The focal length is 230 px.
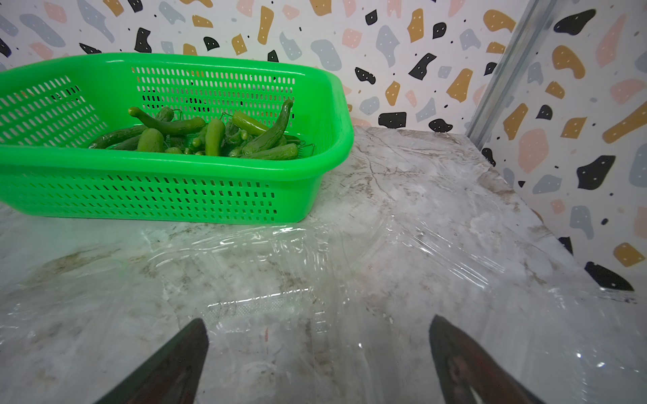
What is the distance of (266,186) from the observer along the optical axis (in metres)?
0.197

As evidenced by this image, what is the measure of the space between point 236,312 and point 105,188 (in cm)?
15.4

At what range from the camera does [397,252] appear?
0.233m

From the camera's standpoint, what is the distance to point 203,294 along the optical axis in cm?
18.9

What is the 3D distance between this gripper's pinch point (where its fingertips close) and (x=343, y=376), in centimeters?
8.8

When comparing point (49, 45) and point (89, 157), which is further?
point (49, 45)

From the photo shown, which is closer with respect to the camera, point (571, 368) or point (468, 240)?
point (571, 368)

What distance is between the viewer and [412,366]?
163 millimetres

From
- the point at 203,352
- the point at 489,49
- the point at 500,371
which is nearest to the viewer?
the point at 500,371

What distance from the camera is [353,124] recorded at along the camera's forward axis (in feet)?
1.544

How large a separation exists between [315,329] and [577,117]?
0.393 metres

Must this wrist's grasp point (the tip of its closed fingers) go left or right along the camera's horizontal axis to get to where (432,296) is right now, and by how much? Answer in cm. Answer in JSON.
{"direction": "right", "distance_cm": 10.1}

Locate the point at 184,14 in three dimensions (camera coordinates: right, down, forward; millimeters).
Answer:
(-223, -287, 374)

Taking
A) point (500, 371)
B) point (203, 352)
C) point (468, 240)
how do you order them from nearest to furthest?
point (500, 371) → point (203, 352) → point (468, 240)

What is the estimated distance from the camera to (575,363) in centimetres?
17.0

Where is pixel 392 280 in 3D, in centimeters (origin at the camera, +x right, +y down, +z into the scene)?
(6.8, 7.0, 21.0)

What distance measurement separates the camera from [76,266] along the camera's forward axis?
0.648ft

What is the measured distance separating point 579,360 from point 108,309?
363 millimetres

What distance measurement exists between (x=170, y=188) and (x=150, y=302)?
0.088 metres

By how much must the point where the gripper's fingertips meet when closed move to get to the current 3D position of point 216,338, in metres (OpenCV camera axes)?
(-0.076, 0.044, 0.072)

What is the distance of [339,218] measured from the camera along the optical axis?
261 millimetres

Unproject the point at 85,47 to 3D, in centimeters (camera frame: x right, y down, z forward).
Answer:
(-41.9, -25.6, 40.5)

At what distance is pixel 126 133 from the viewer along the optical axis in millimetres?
310

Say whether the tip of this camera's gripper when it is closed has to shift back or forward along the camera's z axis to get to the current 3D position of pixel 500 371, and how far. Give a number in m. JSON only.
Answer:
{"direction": "back", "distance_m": 0.030}

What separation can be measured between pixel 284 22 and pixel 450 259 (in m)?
0.410

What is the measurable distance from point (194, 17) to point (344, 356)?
49.6cm
